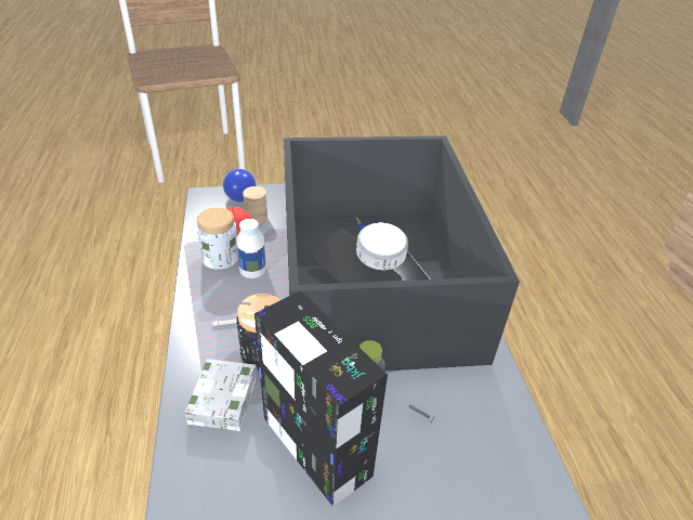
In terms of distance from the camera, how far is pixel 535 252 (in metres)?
2.27

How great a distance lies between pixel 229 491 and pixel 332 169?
59.0 centimetres

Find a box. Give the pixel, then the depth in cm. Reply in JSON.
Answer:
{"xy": [319, 394], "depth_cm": 55.5}

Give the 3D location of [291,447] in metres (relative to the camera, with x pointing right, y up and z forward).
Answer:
(-0.069, -0.237, 0.700)

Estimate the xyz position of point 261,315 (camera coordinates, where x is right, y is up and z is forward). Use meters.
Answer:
(-0.094, -0.062, 0.614)

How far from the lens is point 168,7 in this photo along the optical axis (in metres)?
2.47

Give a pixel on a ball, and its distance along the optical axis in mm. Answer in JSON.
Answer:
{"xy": [237, 183], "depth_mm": 1087}

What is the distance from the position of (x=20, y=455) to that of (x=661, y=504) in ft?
5.67

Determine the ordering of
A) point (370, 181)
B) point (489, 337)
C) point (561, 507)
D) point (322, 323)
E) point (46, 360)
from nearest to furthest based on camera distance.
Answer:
point (322, 323) → point (561, 507) → point (489, 337) → point (370, 181) → point (46, 360)

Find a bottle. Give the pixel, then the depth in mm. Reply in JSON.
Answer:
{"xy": [250, 249], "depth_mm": 919}

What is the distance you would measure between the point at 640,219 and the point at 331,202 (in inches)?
76.69

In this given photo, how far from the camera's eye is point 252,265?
942mm

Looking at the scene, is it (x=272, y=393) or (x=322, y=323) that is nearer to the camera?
(x=322, y=323)

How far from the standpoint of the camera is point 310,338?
591 millimetres

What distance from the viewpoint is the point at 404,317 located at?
0.75 m

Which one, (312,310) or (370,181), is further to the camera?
(370,181)

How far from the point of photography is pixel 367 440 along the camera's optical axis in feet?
2.03

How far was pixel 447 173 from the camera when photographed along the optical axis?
38.91 inches

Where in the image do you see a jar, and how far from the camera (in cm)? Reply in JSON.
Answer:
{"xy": [217, 237], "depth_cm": 92.2}

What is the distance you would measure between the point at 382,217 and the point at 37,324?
1.38 m

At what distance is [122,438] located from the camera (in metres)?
1.56
